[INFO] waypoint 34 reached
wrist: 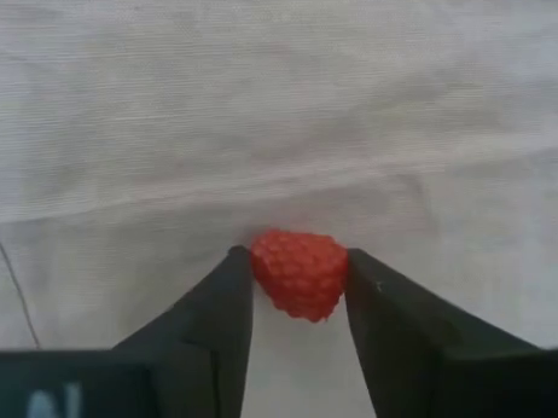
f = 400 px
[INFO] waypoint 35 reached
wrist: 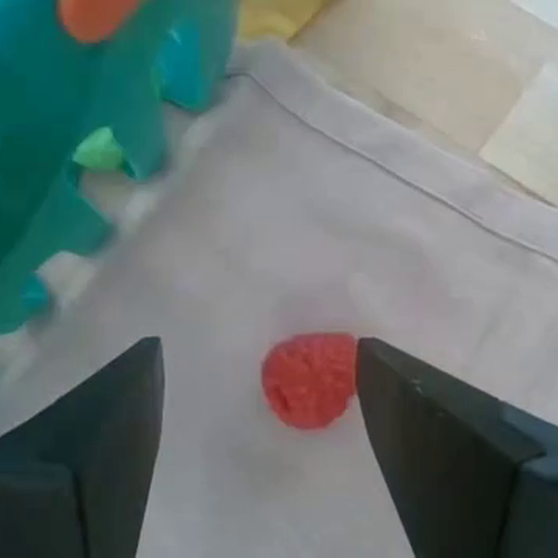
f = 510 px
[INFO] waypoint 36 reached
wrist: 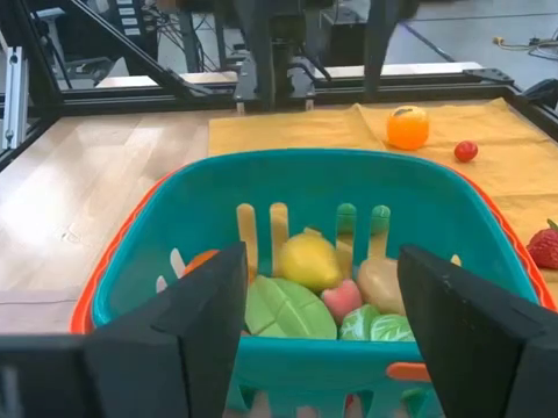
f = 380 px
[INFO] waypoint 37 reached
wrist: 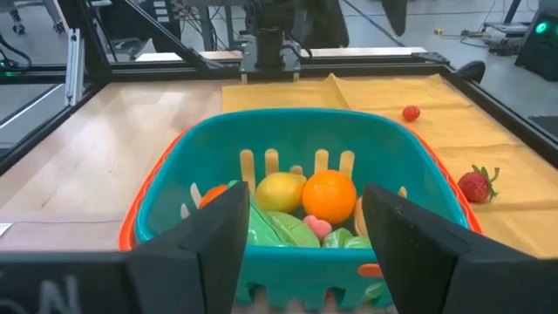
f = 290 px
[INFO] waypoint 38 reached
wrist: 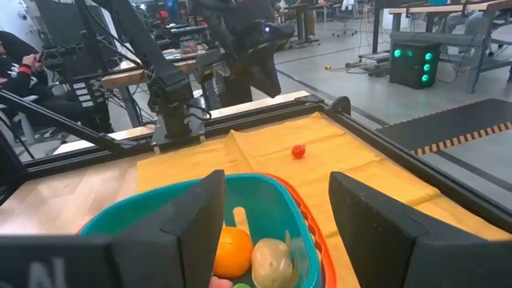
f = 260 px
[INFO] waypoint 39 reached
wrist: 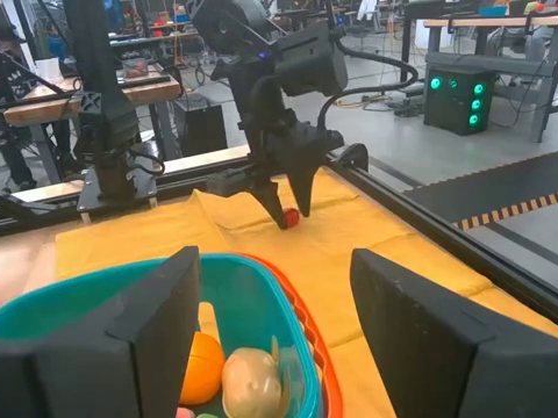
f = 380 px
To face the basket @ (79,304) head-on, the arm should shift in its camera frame down.
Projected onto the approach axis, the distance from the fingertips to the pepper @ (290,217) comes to 37 centimeters.
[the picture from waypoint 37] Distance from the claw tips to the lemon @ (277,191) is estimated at 17 centimeters.
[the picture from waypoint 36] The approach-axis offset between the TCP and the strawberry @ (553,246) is 18 centimeters.
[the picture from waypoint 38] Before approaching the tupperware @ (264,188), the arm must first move 0 centimeters to the left and 10 centimeters down.
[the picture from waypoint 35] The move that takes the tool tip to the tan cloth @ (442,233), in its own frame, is 5 centimeters to the right, 2 centimeters up and 4 centimeters forward.
